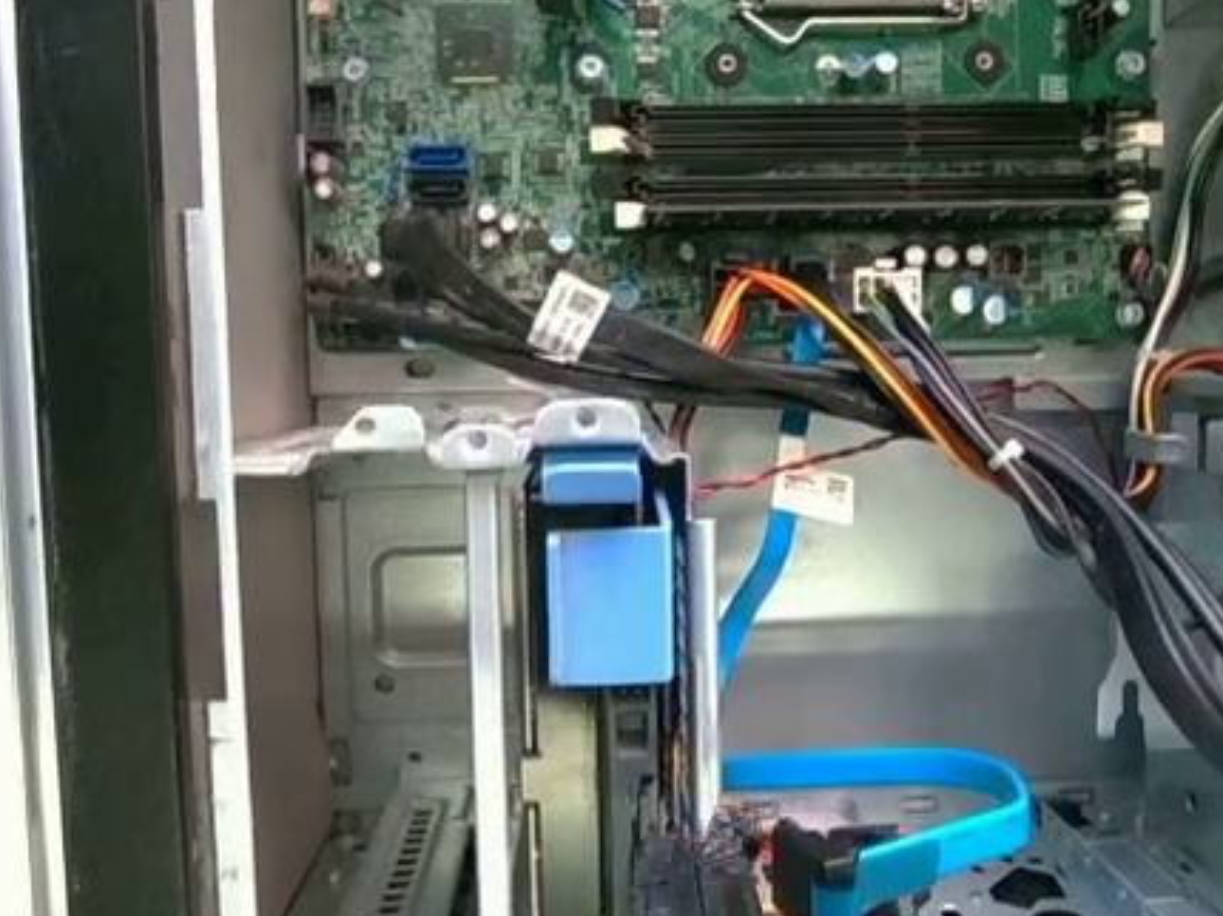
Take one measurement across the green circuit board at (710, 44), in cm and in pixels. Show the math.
Actual span ≈ 24.1 cm
Opposite edges: (305, 44), (1147, 44)
Span in pixels = 1147 - 305 = 842 px
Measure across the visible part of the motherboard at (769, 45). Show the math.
Actual span ≈ 24.1 cm
Opposite edges: (305, 45), (1147, 45)
Span in pixels = 1147 - 305 = 842 px
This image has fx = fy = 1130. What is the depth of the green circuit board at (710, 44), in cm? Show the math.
Depth = focal length · actual span / span in pixels = 1130 · 24.1 / 842 = 32.3 cm
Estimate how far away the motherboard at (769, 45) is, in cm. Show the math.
Depth = focal length · actual span / span in pixels = 1130 · 24.1 / 842 = 32.3 cm
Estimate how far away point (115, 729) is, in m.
0.169
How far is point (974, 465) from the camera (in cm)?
27.8
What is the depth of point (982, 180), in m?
0.317
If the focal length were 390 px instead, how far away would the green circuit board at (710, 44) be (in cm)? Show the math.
Depth = focal length · actual span / span in pixels = 390 · 24.1 / 842 = 11.2 cm
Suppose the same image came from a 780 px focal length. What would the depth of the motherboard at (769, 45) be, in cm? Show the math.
Depth = focal length · actual span / span in pixels = 780 · 24.1 / 842 = 22.3 cm
